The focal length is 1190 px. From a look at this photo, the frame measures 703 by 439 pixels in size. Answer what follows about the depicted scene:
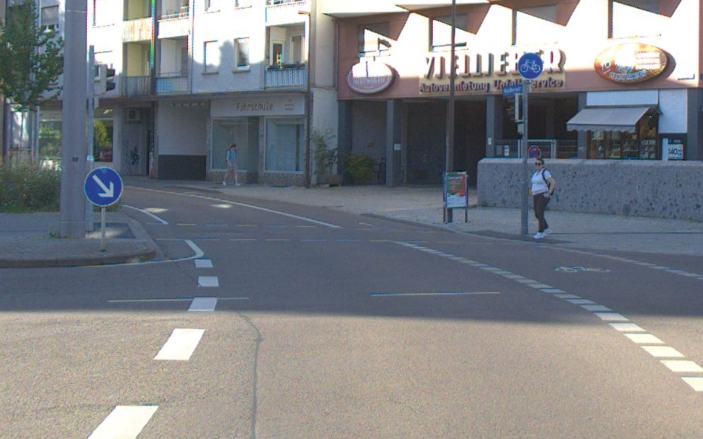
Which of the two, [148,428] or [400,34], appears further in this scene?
[400,34]

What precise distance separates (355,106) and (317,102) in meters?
1.65

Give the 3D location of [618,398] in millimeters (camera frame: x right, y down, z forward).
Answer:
(1779, 1135, 7942)

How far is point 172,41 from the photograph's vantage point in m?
59.3

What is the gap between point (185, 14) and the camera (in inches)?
2394

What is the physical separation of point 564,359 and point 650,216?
73.9 ft

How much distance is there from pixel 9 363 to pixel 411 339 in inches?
133

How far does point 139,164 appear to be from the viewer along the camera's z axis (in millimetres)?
63526

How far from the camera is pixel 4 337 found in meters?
10.1

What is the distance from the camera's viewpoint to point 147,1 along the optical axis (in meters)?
63.3

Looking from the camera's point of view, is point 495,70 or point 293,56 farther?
point 293,56

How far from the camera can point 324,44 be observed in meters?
51.4

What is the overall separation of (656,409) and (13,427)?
3892 mm

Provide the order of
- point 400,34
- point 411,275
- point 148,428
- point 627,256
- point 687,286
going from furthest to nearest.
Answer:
point 400,34 > point 627,256 > point 411,275 > point 687,286 > point 148,428

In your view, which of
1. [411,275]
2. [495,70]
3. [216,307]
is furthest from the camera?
[495,70]

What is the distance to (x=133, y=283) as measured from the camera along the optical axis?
647 inches

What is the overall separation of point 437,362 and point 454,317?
107 inches

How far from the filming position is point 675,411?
24.7 feet

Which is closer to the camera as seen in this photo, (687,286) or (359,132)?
(687,286)

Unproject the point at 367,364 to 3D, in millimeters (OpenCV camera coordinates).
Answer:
(126, 1056, 9232)

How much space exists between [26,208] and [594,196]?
1496 centimetres

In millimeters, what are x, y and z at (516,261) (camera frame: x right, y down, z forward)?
(2969, 717, 21443)

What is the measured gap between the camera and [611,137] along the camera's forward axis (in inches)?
1547
